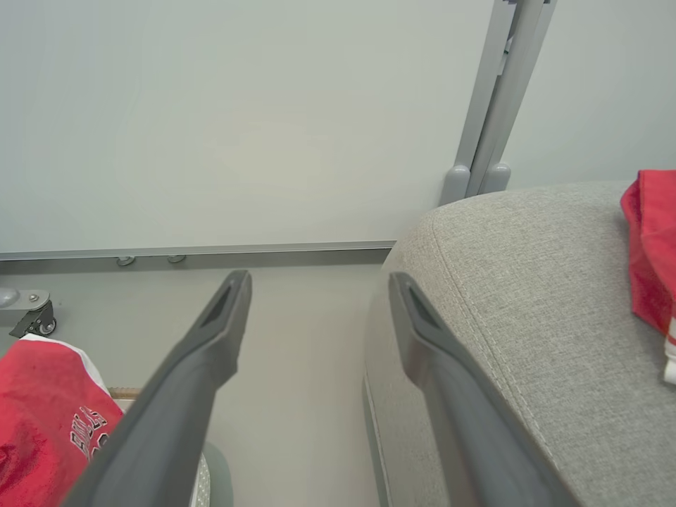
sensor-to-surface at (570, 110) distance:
54.3 cm
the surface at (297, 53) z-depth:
45.5 cm
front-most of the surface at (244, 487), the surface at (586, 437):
the surface at (586, 437)
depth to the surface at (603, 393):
18.1 cm
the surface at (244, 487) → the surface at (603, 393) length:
41.9 cm
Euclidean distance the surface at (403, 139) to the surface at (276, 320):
37.6 cm
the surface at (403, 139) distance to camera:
55.1 cm
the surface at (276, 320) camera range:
62.3 cm
